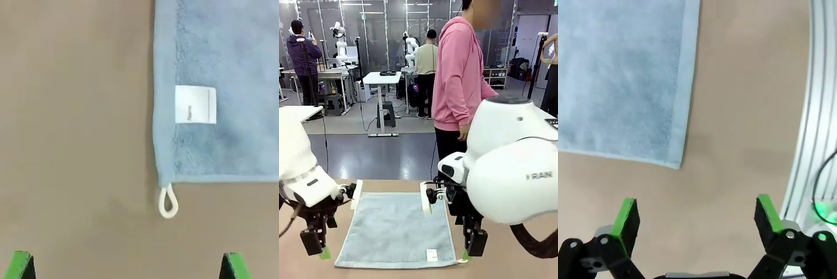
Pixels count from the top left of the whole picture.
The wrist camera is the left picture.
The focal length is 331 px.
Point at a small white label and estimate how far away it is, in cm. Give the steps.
Position in the image: (196, 105)
Edge pixels: (196, 86), (196, 122)
Span in the image = 122 - 86 = 36 px
Real span ≈ 3.1 cm
Depth = focal length × real span / span in the image = 331 × 3.1 / 36 = 28.5 cm
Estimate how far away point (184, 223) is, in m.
0.30
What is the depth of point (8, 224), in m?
0.28
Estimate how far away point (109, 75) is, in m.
0.25
